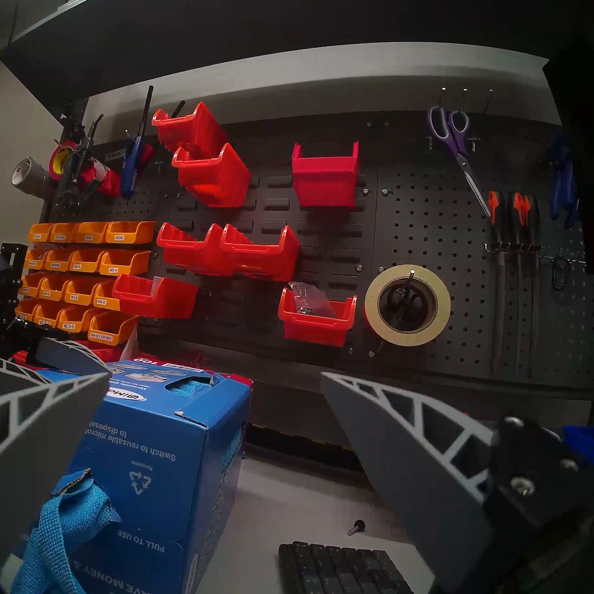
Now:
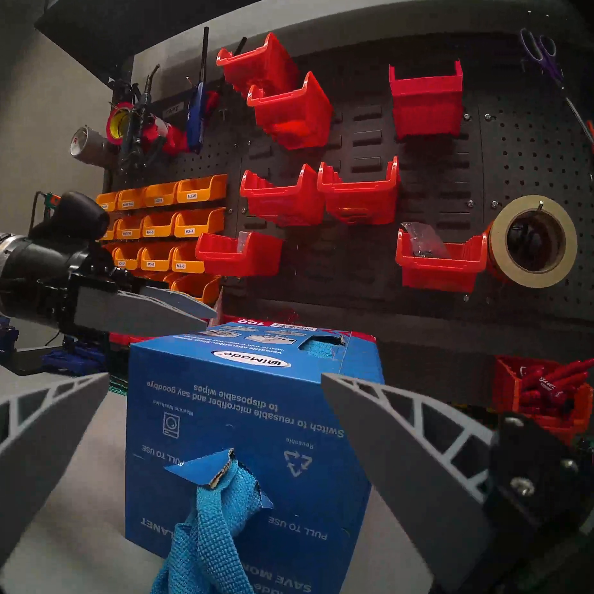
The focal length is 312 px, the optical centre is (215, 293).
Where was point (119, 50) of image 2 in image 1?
[74, 90]
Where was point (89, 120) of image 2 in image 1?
[37, 151]
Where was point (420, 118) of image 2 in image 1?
[318, 192]
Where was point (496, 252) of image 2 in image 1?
[368, 313]
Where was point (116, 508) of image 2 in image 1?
hidden
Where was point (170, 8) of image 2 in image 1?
[123, 60]
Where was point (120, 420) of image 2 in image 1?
hidden
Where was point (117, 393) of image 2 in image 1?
hidden
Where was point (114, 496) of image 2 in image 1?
hidden
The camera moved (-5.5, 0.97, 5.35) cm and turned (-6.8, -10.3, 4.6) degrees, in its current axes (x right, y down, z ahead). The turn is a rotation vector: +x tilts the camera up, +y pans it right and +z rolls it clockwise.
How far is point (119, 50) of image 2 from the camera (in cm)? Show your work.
In image 1: (74, 90)
Lens distortion: too large to triangulate
Depth by eye ≈ 83.9 cm
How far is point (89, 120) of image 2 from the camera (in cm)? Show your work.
In image 1: (37, 151)
Lens distortion: too large to triangulate
Depth by eye ≈ 120.1 cm
